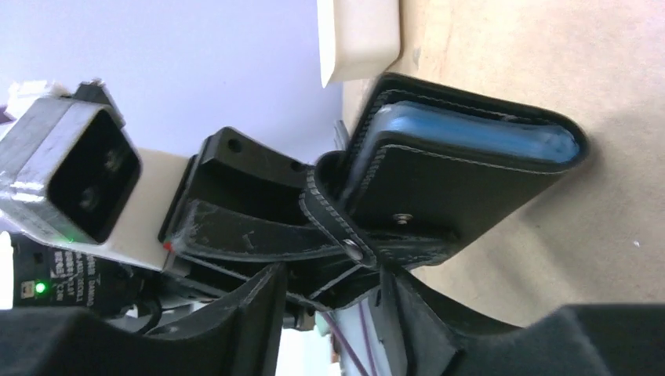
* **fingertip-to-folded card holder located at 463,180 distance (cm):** 6.3
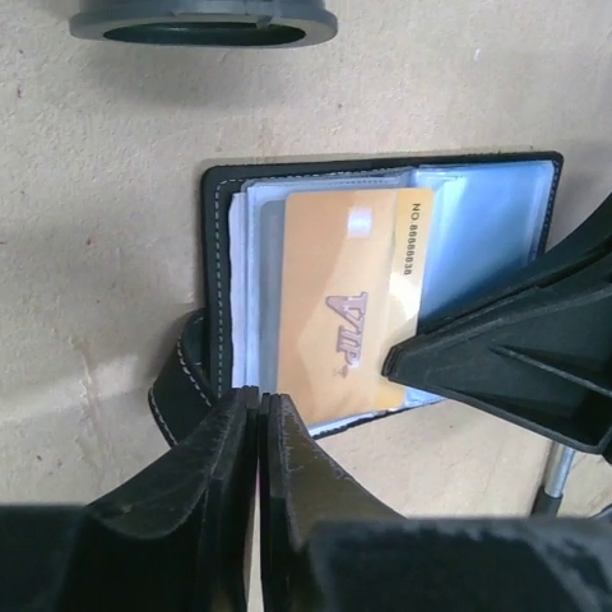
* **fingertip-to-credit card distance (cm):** 5.1
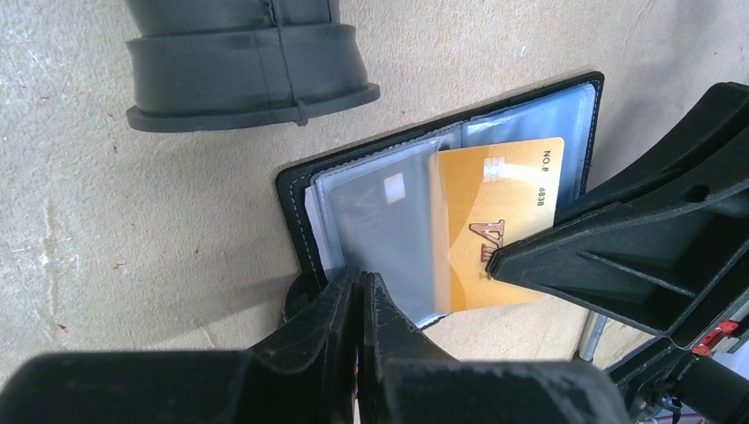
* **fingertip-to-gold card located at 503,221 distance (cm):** 6.7
